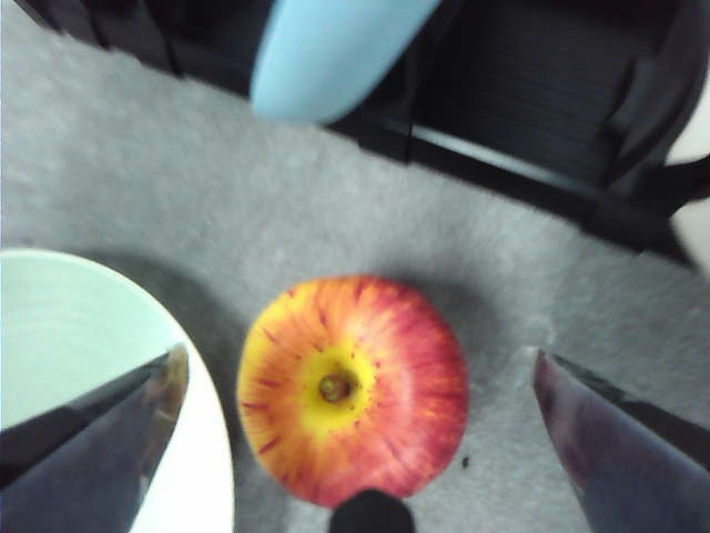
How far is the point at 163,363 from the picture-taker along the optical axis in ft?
0.38

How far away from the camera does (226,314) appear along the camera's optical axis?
0.21 meters

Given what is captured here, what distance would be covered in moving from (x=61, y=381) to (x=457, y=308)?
16.8cm

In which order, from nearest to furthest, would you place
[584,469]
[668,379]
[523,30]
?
[584,469], [668,379], [523,30]

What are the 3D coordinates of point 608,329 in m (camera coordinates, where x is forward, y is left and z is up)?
(0.191, -0.093, -0.024)

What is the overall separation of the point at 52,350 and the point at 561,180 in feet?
0.72

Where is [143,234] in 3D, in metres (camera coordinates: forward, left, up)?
(0.227, 0.099, 0.014)

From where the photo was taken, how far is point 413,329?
0.447 ft

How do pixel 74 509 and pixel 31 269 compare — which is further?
pixel 31 269

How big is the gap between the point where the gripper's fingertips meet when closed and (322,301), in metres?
0.02

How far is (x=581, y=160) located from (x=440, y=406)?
0.12 m

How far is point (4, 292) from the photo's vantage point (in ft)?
0.72

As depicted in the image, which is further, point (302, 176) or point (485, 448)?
point (302, 176)

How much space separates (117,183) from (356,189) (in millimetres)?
114

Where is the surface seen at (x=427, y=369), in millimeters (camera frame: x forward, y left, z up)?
(134, -17, -28)

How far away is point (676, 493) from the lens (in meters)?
0.08

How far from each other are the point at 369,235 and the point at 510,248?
5.8cm

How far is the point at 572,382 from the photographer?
4.47 inches

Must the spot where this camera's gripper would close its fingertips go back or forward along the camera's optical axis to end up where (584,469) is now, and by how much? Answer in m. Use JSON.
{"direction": "back", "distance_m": 0.023}

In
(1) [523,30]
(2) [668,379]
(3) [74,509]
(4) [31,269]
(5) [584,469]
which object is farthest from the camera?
(1) [523,30]

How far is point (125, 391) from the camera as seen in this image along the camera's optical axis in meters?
0.10

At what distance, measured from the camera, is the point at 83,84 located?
257 mm

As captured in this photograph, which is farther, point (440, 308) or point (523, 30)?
point (523, 30)

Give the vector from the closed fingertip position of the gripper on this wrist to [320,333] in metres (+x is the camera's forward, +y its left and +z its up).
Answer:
(0.003, 0.012, 0.007)

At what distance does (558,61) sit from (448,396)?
0.539 feet

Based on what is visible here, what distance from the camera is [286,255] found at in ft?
0.70

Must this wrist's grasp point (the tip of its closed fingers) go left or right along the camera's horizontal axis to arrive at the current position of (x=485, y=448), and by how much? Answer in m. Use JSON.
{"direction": "right", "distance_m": 0.045}
